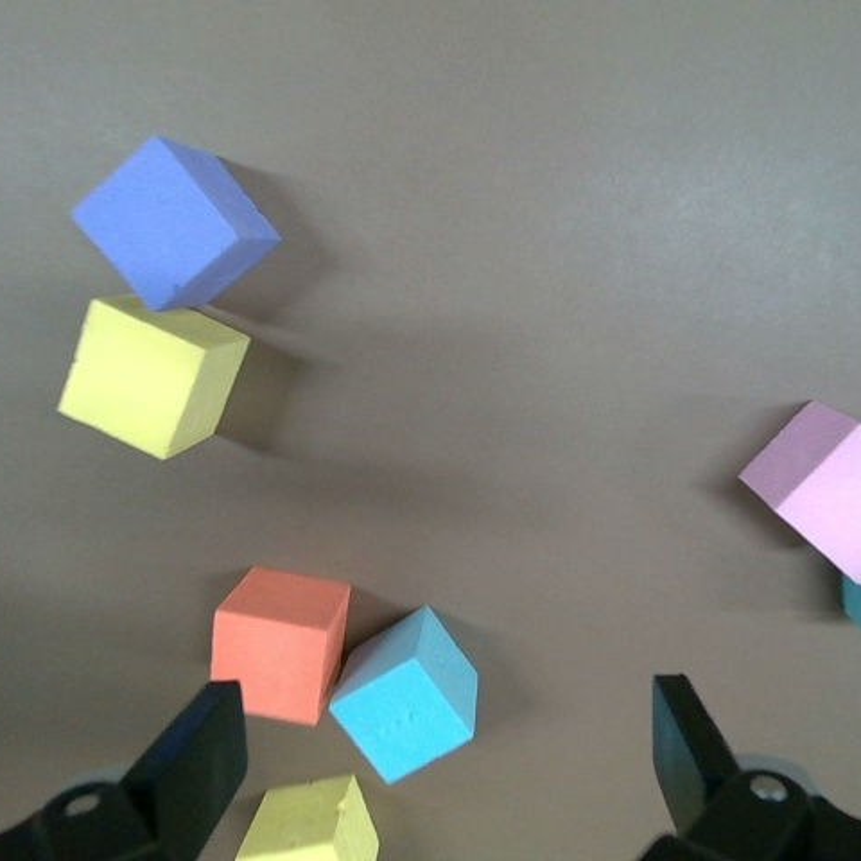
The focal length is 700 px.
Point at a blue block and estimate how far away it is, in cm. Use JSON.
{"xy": [171, 216], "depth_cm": 32.5}
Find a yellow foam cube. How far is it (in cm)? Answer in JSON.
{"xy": [155, 372], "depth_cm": 34.1}
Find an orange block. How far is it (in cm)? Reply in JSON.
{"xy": [278, 628], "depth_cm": 37.0}
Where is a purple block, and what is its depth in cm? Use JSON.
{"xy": [827, 476], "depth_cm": 34.1}
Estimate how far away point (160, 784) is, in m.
0.113
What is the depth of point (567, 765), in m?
0.449
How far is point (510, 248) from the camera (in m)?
0.379
